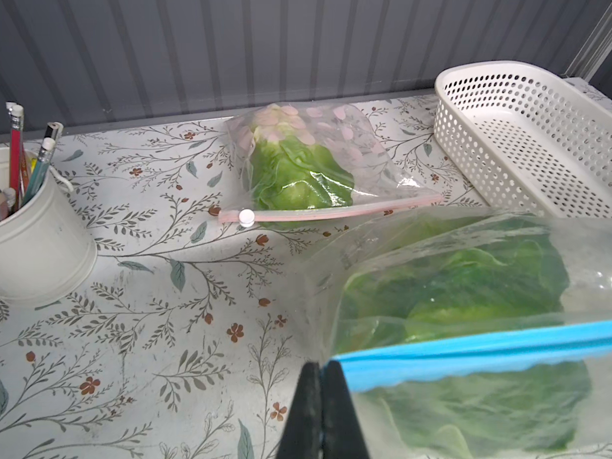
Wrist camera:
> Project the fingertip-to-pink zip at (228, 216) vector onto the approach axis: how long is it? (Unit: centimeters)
About 23.6 cm
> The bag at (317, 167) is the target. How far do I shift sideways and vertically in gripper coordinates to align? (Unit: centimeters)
Left 0.1 cm; down 5.8 cm
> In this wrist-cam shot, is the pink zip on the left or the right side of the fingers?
Left
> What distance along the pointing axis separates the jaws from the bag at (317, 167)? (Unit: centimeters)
About 28.1 cm
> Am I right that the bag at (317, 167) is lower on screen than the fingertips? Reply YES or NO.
NO
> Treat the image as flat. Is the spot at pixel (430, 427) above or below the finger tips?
Below
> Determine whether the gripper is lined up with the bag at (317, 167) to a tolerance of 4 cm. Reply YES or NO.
NO
